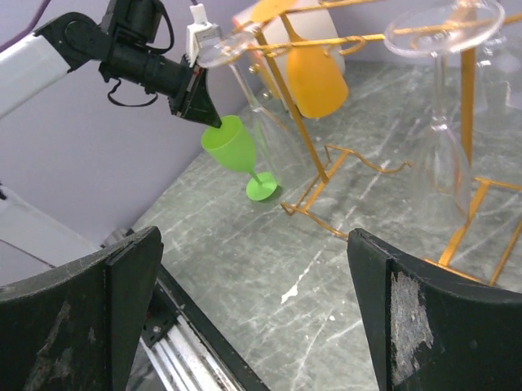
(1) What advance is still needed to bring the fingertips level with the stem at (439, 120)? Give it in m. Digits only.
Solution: 0.133
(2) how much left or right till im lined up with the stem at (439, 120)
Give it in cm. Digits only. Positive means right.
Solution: 14.5
